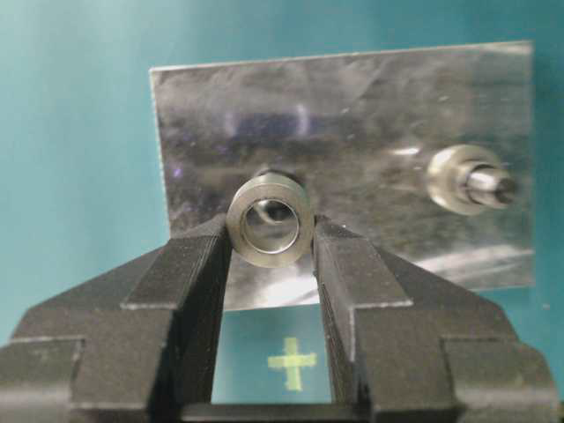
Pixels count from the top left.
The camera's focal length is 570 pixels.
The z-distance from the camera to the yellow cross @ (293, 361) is 267 millimeters.
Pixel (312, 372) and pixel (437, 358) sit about 197 millimeters from each other.
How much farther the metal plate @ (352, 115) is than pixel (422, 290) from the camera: 129 millimeters.
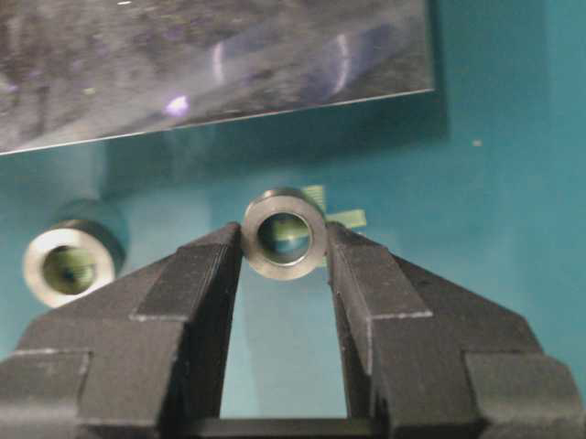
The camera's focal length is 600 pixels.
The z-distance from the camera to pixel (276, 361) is 188 millimeters.
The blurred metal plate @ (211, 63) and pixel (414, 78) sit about 48 millimeters from each other.
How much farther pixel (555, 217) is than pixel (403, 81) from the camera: 36 millimeters.
